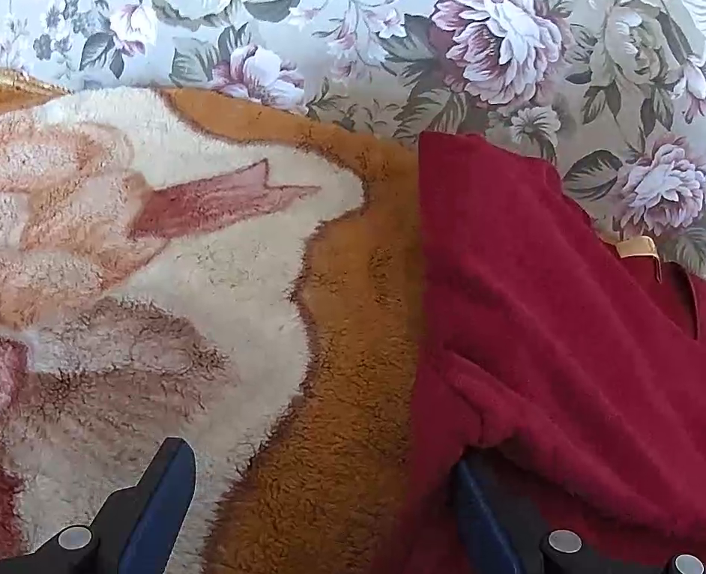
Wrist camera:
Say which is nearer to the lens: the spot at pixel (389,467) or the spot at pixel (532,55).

spot at pixel (389,467)

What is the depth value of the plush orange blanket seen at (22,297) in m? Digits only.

0.141

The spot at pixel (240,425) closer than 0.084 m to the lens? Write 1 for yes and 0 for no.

0

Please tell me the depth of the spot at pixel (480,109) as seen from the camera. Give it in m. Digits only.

0.261

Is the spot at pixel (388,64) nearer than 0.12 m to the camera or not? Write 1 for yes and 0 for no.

0

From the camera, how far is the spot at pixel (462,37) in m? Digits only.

0.237

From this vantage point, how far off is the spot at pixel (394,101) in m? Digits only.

0.266

